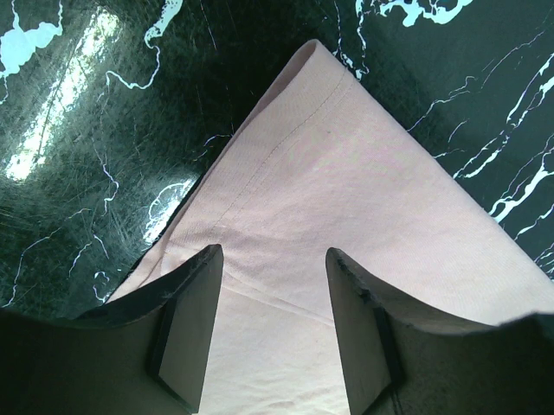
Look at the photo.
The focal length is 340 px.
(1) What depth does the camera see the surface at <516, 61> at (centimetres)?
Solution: 19.0 centimetres
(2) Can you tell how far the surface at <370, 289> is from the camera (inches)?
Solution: 3.8 inches
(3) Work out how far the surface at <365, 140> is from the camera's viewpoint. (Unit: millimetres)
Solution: 182 millimetres
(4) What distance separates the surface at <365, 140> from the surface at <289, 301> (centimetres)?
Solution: 12.1 centimetres
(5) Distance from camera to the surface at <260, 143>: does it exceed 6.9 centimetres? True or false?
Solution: true
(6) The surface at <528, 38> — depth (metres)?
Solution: 0.184 metres
